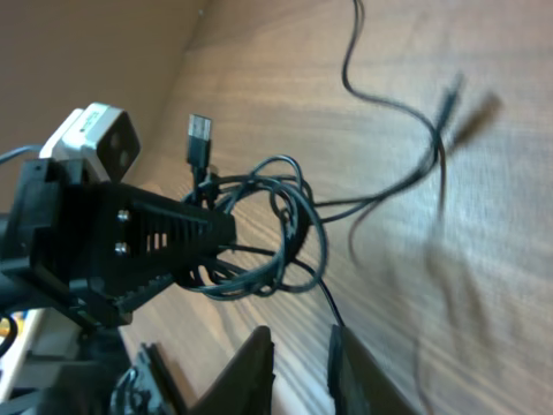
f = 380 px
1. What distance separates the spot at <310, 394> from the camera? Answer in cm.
28.8cm, roughly.
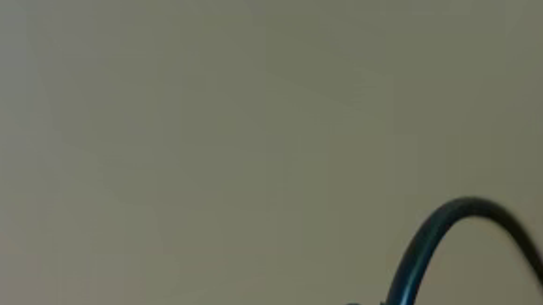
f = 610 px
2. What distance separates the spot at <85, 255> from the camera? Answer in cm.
44.4cm, roughly.
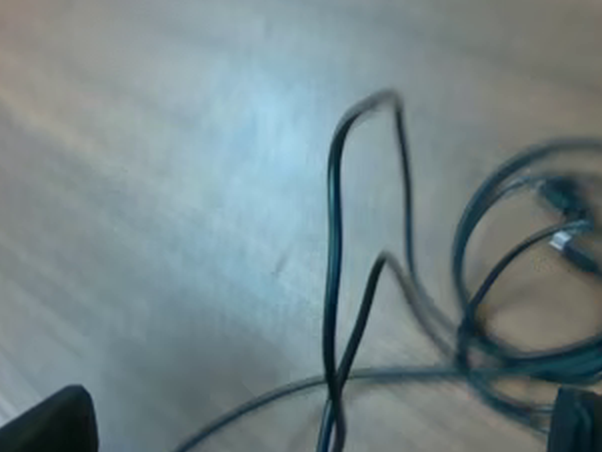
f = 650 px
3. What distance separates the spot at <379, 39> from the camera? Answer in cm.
35.7cm, roughly.
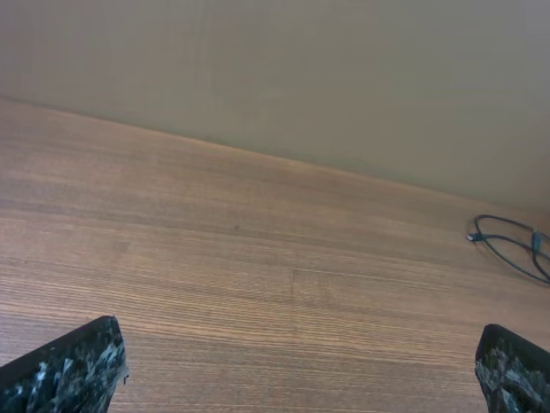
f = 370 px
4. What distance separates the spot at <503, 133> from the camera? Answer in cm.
61.8cm, roughly.
